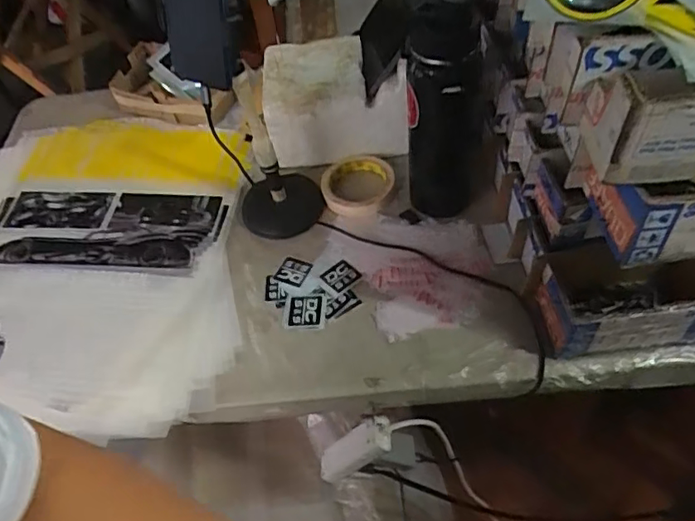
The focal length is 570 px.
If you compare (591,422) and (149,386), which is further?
(591,422)

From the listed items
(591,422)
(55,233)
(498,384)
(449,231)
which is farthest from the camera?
(591,422)

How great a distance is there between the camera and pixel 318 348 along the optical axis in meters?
0.643

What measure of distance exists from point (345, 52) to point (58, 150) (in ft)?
1.600

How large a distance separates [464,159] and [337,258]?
20.6cm

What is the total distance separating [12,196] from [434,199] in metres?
0.620

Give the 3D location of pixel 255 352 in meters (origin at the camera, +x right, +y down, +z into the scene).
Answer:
(-0.103, 0.103, 0.646)

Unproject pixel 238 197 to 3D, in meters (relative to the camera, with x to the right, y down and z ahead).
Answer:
(-0.154, -0.090, 0.810)

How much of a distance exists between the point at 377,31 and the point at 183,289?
16.72 inches

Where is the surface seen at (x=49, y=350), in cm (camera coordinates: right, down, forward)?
(-34.5, 10.4, 66.5)

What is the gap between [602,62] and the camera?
0.399m

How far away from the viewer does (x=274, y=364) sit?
2.093 feet

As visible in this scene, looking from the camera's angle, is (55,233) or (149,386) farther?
(55,233)

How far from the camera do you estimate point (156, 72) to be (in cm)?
90.7

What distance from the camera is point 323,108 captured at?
747mm

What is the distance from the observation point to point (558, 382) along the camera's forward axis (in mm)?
596

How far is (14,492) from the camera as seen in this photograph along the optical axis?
278 mm

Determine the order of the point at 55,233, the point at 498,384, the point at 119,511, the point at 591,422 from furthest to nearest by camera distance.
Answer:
the point at 591,422
the point at 55,233
the point at 498,384
the point at 119,511

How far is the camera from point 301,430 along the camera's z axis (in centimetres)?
95.2

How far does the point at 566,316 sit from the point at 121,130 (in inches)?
29.61

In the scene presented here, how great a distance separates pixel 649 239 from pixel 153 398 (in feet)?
1.646

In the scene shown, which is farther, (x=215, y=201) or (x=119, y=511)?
(x=215, y=201)

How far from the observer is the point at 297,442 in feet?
3.115
